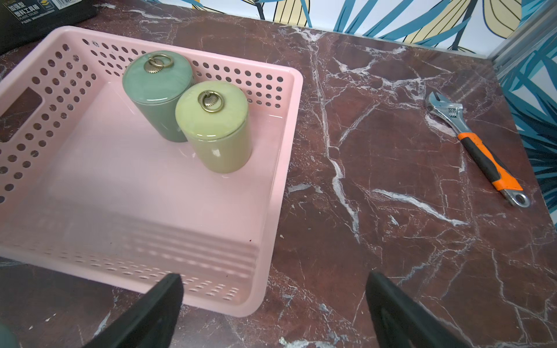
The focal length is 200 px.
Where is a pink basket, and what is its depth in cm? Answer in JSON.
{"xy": [117, 212], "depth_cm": 25.3}
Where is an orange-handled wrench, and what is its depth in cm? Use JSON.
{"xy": [439, 105], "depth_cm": 33.2}
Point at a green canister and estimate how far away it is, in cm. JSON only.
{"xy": [157, 79], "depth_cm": 22.3}
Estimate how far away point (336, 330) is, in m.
0.21
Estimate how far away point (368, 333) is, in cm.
21.6
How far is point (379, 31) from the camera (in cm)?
43.6
